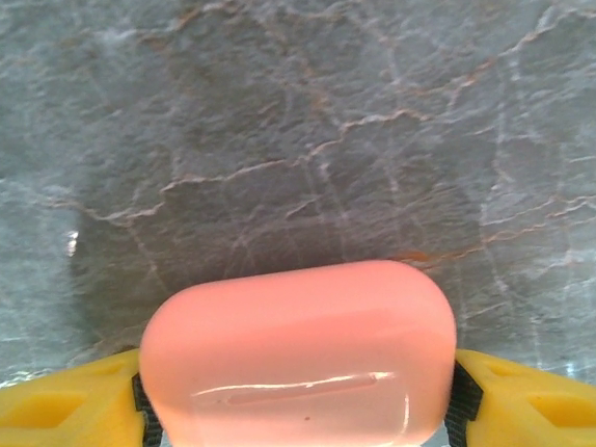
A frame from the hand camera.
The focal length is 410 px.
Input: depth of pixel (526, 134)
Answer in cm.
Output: 7.4
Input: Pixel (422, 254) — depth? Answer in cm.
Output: 8.5
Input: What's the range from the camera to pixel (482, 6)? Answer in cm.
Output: 6.4
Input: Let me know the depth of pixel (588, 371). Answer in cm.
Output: 10.4
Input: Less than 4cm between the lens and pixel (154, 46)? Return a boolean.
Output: False
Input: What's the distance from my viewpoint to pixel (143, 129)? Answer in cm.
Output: 7.0
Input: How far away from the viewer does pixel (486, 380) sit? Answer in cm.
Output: 7.4
